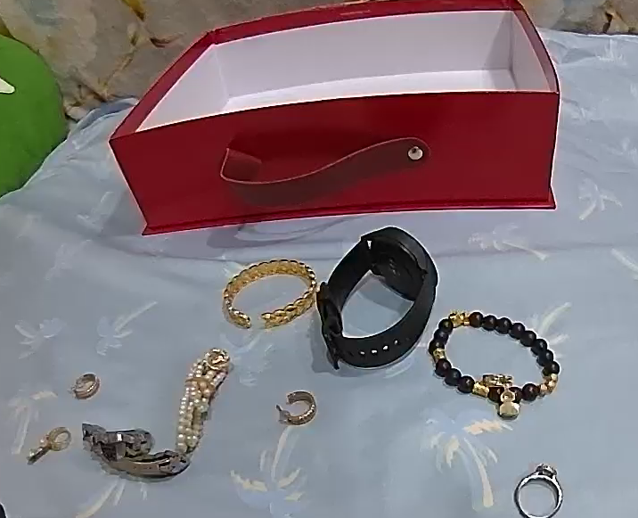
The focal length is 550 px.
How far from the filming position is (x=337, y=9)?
0.540 metres

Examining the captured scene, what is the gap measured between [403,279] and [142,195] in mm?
234

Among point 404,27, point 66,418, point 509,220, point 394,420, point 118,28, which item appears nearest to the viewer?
point 394,420

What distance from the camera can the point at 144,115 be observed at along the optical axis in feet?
1.481

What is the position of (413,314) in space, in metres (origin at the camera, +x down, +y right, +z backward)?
(0.028, 0.047, -0.276)

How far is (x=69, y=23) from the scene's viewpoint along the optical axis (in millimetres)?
653

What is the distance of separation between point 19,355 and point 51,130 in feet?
1.518

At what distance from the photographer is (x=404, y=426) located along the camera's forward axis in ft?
0.807

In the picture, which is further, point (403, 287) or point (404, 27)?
point (404, 27)

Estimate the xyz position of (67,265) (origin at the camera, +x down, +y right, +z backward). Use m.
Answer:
(-0.004, -0.215, -0.439)

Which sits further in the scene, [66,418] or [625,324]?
[66,418]

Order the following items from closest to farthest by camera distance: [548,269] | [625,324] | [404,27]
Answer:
[625,324] → [548,269] → [404,27]

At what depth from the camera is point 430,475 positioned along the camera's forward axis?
0.728 ft

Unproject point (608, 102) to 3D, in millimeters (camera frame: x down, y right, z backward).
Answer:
(-173, 282, -496)

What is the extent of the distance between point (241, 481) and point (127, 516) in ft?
0.200

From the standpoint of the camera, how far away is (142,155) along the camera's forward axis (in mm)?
403

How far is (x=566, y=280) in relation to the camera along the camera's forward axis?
1.010 feet

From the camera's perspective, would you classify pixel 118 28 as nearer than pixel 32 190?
No

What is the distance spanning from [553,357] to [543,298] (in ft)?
0.170

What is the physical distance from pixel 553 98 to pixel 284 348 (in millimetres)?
226

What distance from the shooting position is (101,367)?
324 mm

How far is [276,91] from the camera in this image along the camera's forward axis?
1.993 ft

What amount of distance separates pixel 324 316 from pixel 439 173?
15.0cm
